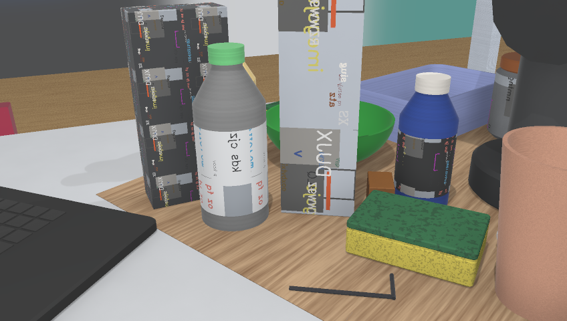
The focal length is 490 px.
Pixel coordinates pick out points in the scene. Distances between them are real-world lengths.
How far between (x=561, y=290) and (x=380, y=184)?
0.575 feet

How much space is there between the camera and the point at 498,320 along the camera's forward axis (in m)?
0.327

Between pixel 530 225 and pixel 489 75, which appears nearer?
pixel 530 225

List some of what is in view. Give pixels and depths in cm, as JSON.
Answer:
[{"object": "bottle", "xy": [231, 143], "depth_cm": 40.1}, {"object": "hex key", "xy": [350, 292], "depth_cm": 35.1}, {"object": "sponge", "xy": [419, 236], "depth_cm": 36.7}, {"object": "box", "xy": [170, 90], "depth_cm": 43.7}]

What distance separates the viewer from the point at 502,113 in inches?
24.17

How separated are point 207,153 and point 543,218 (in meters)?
0.252

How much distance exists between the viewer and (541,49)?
0.404 meters

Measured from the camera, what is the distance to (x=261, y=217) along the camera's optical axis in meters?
0.443

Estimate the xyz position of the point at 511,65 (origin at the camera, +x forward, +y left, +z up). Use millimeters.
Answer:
(593, -276, 115)

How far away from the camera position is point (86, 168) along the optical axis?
22.22 inches

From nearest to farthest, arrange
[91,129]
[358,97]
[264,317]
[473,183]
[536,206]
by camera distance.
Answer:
[536,206], [264,317], [358,97], [473,183], [91,129]

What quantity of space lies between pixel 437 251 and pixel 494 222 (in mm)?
114

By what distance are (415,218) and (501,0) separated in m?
0.202

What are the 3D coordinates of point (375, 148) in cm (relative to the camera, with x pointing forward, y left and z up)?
(53.0, -9.9, 1.3)

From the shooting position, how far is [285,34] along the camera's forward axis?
15.65 inches

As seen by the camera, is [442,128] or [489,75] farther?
[489,75]

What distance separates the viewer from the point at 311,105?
418 mm

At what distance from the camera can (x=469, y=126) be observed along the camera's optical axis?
2.163 feet
